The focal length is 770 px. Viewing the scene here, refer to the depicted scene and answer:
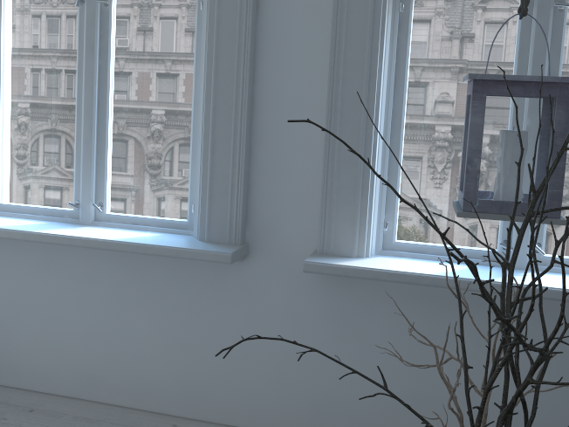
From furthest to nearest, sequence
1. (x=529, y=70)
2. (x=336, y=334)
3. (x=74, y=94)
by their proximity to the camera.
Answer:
(x=74, y=94)
(x=336, y=334)
(x=529, y=70)

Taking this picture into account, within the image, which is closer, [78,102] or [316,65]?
[316,65]

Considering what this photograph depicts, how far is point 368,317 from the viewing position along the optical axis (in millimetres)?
2962

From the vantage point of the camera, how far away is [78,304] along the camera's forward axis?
323 centimetres

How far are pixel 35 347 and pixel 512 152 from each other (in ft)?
7.67

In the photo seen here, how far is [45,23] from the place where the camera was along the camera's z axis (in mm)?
3191

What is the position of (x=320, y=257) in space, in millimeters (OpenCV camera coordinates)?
(130, 158, 2839)

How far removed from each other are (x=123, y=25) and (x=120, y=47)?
9cm

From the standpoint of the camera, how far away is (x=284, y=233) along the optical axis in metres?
2.99

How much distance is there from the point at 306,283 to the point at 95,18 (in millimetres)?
1364

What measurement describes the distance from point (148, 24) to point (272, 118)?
664 millimetres

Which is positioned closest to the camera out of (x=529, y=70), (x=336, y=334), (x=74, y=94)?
(x=529, y=70)

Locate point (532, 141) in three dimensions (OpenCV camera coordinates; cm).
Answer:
(54, -16, 173)

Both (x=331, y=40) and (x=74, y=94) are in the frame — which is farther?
(x=74, y=94)

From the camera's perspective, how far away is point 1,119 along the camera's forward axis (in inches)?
129

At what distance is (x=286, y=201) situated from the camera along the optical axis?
117 inches

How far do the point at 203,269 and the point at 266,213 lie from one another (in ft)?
1.14

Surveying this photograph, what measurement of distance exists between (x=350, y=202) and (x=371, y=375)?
675mm

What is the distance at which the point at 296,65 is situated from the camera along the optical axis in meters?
2.90

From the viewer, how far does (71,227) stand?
3131mm

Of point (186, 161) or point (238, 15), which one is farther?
point (186, 161)

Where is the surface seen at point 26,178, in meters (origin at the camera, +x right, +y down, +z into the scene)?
(-1.13, -0.15, 3.30)

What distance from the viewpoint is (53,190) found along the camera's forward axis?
3282mm
